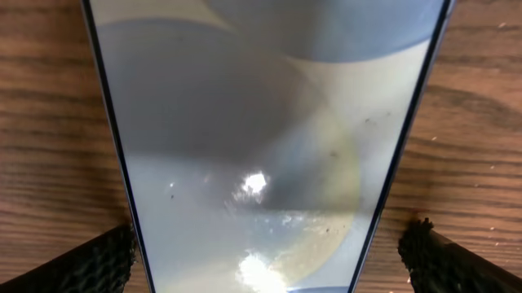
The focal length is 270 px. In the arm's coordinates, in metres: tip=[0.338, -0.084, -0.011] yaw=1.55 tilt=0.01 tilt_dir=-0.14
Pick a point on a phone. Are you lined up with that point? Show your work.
Phone: at (263, 89)
Spot straight below the gripper: (258, 240)
Offset right in the picture ~ 0.001 m
Offset up in the picture ~ 0.056 m
Picture right, in the arm's axes = (cos(yaw), sin(yaw)) = (cos(1.55), sin(1.55)) = (0.021, 1.000)
Picture up, in the arm's axes = (-sin(yaw), cos(yaw)) = (-1.000, 0.021)
Move = offset right * picture right + offset up * picture up = 0.001 * (0.021, 1.000) + 0.056 * (-1.000, 0.021) = (-0.056, 0.002) m
Target = tip + move = (0.338, -0.084) + (-0.056, 0.002) = (0.282, -0.082) m
Length of the move = sqrt((-0.056)**2 + 0.002**2) = 0.056 m
Lined up (within 0.02 m)? 0.056 >= 0.02, so no
